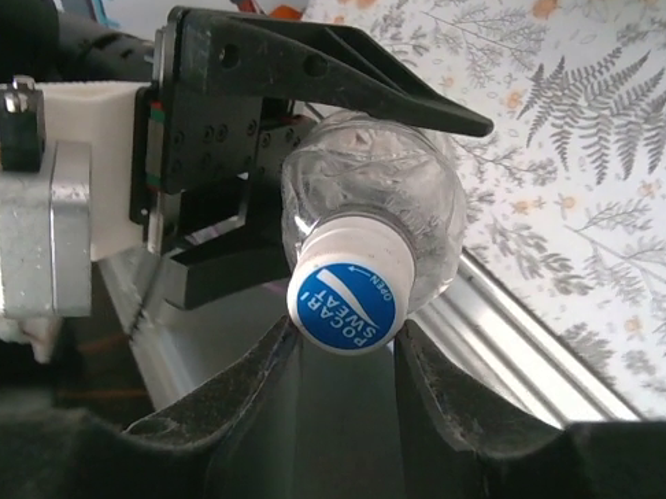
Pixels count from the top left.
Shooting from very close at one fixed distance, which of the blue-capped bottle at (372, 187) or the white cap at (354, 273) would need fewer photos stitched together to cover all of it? The white cap
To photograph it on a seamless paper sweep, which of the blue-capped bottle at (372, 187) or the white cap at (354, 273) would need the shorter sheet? The white cap
